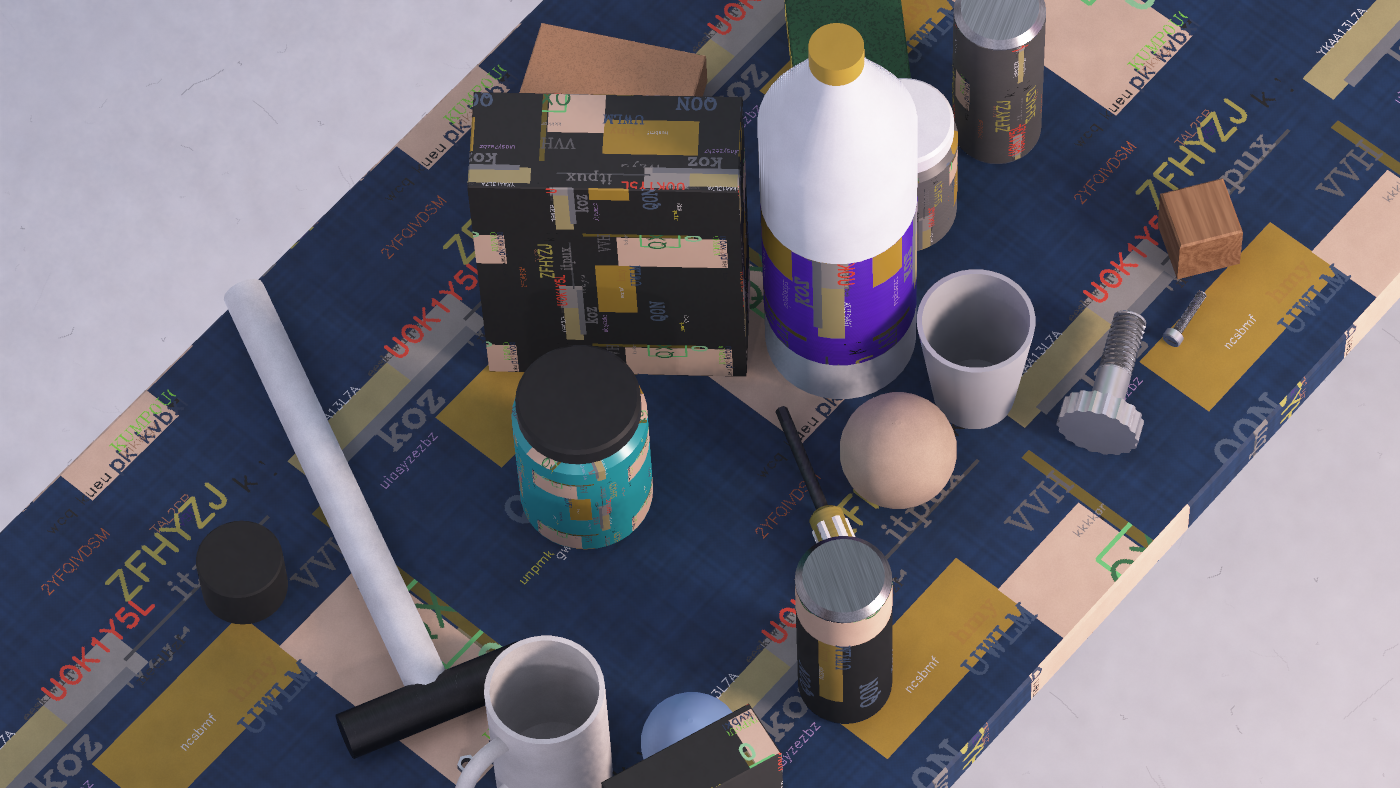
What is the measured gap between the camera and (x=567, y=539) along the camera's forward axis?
11.131ft

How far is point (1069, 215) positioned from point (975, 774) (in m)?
0.66

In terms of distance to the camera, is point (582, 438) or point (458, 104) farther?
point (458, 104)

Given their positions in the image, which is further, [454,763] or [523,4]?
[523,4]

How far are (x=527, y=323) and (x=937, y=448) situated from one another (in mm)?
247

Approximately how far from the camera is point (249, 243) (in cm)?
427.4

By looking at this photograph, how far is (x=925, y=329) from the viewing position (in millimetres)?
3390

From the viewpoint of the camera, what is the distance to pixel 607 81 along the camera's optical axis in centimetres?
352.4

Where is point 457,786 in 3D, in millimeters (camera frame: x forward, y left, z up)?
(3251, 132, -214)

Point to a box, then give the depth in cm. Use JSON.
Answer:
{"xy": [612, 229], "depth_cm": 331.7}

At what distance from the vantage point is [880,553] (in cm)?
325.2

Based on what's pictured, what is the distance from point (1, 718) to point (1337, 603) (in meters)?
1.12

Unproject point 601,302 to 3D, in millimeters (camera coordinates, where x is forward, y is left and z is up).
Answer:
(3389, 56, 52)

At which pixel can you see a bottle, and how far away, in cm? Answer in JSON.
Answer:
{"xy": [838, 219], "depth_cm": 327.2}

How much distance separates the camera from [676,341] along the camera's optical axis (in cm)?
342.5

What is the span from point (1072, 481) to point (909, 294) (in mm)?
145

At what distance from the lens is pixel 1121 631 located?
161.59 inches

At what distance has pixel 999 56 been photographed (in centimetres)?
341.5

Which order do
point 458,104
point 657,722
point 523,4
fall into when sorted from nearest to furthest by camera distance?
1. point 657,722
2. point 458,104
3. point 523,4
